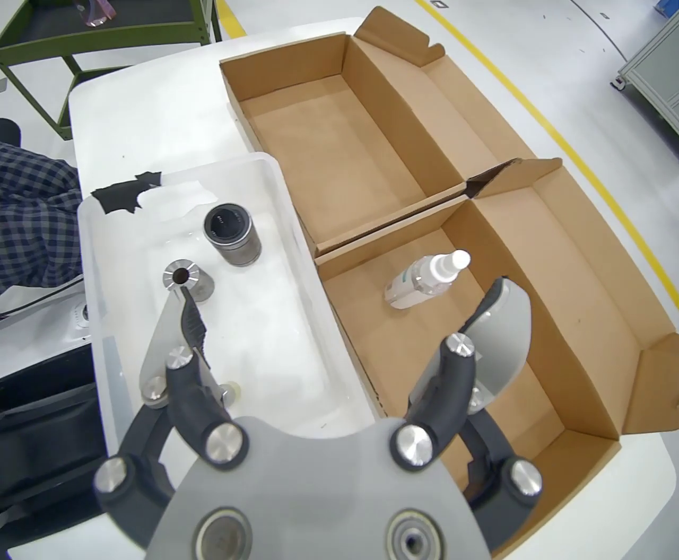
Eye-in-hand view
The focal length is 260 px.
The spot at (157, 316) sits 29.3 cm from the camera.
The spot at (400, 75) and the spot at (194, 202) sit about 37.3 cm from each other.
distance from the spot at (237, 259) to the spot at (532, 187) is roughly 47.4 cm
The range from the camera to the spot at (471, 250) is 33.5 cm.
